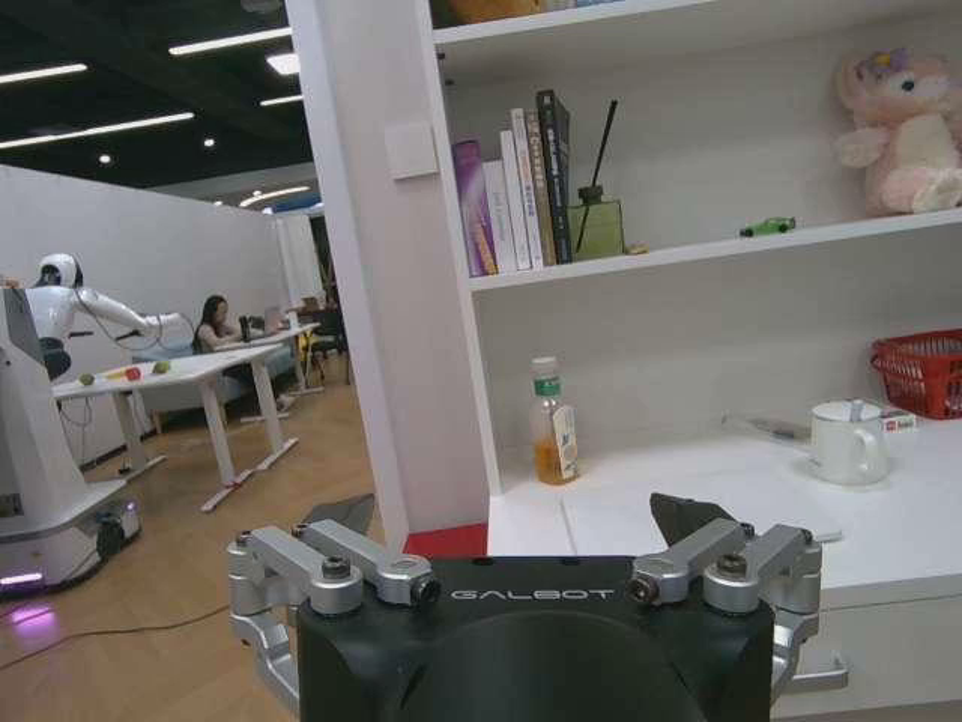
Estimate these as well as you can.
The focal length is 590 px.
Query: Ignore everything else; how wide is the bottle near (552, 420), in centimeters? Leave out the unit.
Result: 6.9
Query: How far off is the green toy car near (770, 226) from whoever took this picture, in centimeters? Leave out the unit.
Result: 93.1
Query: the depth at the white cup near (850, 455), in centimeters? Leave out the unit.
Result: 79.6
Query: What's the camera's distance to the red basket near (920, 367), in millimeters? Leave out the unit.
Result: 975
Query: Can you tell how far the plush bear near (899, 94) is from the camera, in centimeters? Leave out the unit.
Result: 95.0
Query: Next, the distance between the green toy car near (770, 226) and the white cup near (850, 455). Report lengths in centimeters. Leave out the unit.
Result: 37.1
